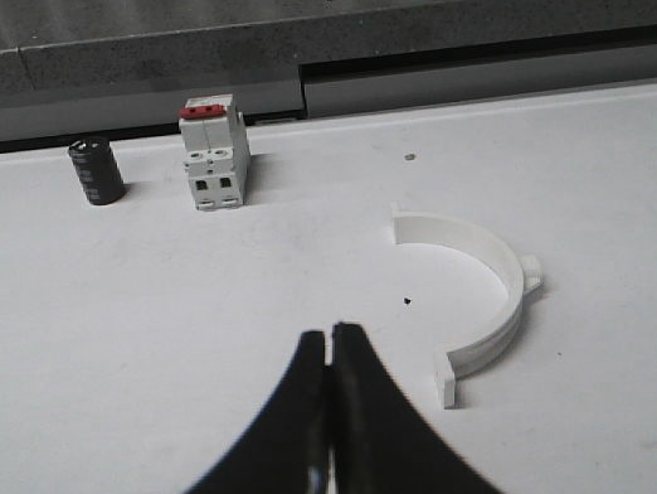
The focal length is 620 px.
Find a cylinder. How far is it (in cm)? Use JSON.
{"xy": [93, 158], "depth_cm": 46.3}
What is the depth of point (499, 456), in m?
0.27
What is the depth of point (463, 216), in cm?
42.3
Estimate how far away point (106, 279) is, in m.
0.41
